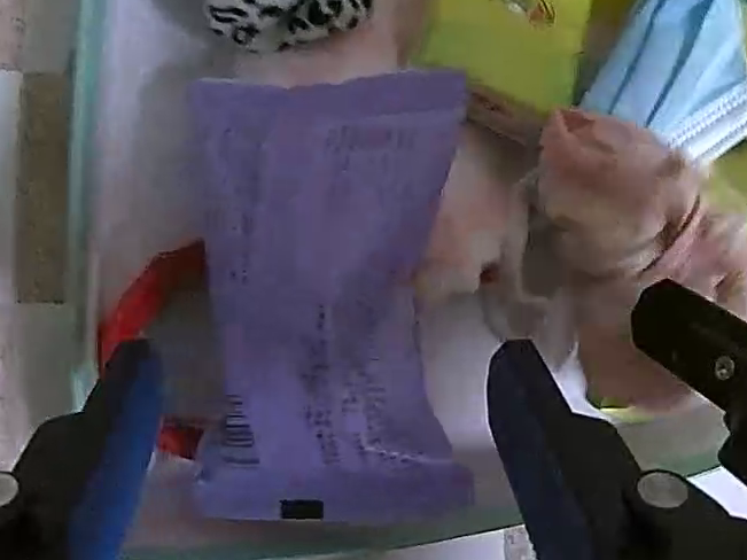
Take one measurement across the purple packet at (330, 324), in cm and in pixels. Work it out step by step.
Physical span ≈ 9.3 cm
Edges: (326, 85), (334, 519)
Apparent span = √((334 - 326)² + (519 - 85)²) = 434 px
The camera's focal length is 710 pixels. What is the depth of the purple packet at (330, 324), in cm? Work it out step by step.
Depth = focal length × physical span / apparent span = 710 × 9.3 / 434 = 15.2 cm
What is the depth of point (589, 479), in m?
0.080
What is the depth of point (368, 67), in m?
0.177
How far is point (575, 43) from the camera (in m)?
0.187
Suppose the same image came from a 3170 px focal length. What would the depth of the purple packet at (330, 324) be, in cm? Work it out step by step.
Depth = focal length × physical span / apparent span = 3170 × 9.3 / 434 = 67.9 cm
